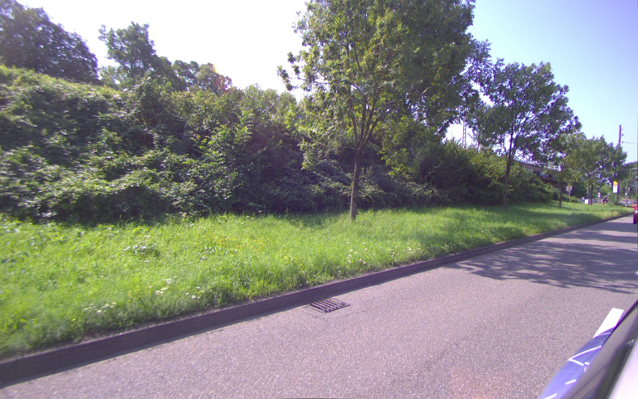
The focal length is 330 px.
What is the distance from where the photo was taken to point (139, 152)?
12430 mm

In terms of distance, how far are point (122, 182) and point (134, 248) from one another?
11.6 ft

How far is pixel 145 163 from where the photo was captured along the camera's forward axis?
37.0ft

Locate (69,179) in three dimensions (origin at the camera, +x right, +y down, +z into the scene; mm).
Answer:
(-6155, -394, 8273)

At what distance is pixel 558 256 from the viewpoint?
814cm

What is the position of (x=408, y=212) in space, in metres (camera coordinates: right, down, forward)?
(4.55, 0.80, 16.07)

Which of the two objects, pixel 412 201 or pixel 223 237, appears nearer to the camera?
pixel 223 237

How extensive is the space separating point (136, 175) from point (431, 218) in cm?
1114

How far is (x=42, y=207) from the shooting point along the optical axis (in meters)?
7.96

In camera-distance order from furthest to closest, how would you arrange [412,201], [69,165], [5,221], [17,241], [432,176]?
[432,176] → [412,201] → [69,165] → [5,221] → [17,241]

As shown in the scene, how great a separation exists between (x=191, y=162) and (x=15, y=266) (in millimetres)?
7553

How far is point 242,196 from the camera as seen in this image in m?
11.5

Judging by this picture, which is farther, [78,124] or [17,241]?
[78,124]

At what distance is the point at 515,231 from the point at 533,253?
2.59 metres

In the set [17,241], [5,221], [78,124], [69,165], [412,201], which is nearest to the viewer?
[17,241]

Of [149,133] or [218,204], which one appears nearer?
[218,204]

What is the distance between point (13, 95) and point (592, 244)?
64.3 ft

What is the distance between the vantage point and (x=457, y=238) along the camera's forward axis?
28.8 feet

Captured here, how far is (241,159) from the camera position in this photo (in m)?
12.9

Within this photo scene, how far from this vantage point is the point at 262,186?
1263cm

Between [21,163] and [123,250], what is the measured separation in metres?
5.63

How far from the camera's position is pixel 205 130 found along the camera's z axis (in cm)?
1386

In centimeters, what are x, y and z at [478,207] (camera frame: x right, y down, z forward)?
(1034, 75, 2076)
